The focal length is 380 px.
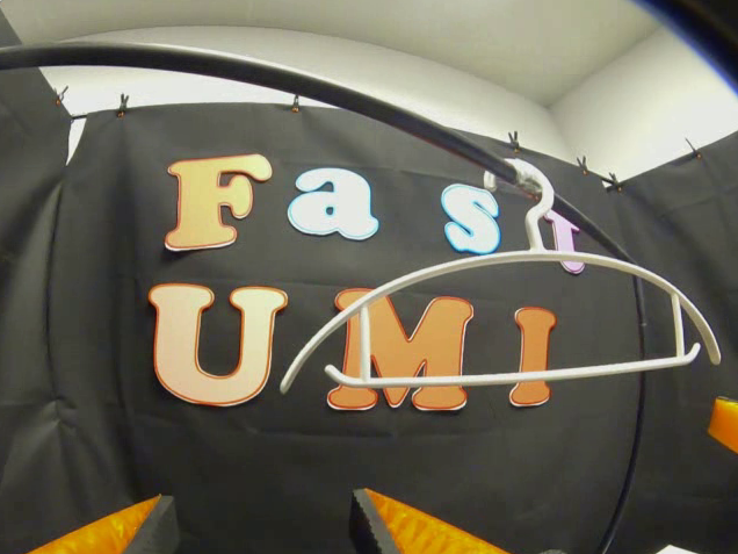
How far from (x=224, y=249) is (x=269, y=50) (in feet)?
4.31

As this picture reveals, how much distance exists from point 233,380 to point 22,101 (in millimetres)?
960

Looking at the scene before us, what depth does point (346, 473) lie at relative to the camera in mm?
718

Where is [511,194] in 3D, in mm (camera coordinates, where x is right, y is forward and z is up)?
(482, 1142, 313)

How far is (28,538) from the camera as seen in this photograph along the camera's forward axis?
329 millimetres

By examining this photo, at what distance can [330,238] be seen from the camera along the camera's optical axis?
88.8 cm

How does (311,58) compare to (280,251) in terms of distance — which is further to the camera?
(311,58)

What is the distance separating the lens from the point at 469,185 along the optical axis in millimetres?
1082

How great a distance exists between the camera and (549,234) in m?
1.15

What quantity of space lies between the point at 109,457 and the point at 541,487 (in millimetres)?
1181

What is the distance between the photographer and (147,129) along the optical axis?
86.3cm

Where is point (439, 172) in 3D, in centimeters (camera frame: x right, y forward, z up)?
(22.3, 106.0, 35.1)

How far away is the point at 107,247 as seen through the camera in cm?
73.6

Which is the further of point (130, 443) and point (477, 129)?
point (477, 129)

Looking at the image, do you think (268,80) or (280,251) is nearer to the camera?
(268,80)

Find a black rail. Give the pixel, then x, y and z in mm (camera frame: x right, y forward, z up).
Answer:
(218, 64), at (-67, 157, 133)

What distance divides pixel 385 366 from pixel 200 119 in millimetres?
911

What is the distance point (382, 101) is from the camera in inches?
8.21
